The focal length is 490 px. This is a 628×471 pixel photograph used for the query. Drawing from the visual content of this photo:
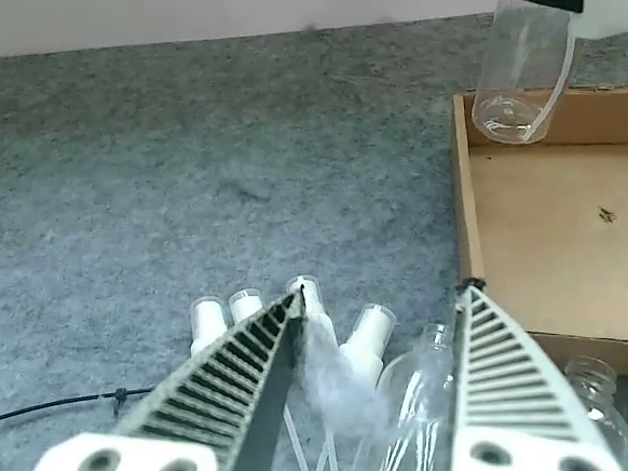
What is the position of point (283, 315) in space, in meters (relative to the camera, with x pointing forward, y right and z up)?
(0.127, -0.008, -0.021)

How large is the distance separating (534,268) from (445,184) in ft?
0.24

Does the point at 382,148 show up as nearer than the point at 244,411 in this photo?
No

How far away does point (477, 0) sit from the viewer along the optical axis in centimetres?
39.7

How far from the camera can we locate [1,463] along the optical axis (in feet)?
0.75

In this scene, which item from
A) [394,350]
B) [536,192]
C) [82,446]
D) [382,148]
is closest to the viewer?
[82,446]

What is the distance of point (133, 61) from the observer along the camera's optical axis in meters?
0.42

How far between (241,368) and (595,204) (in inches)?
9.78

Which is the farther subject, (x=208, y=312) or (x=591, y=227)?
(x=591, y=227)

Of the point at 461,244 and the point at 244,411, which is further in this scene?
the point at 461,244

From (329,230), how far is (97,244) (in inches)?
5.62

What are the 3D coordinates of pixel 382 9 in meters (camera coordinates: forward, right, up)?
(0.405, 0.057, 0.188)

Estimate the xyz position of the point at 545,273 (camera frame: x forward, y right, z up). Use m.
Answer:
(0.252, 0.120, -0.020)

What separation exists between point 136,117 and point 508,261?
0.930ft

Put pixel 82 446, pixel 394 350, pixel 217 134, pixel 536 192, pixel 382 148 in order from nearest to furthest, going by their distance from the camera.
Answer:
pixel 82 446
pixel 394 350
pixel 536 192
pixel 382 148
pixel 217 134

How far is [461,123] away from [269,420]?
8.49 inches

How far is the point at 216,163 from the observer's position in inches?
13.08

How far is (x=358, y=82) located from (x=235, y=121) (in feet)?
0.32

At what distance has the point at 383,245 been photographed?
10.86 inches

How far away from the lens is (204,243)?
0.29 m

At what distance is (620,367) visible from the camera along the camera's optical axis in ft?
0.69

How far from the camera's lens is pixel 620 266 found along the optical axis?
9.83 inches

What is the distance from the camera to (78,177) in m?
0.34
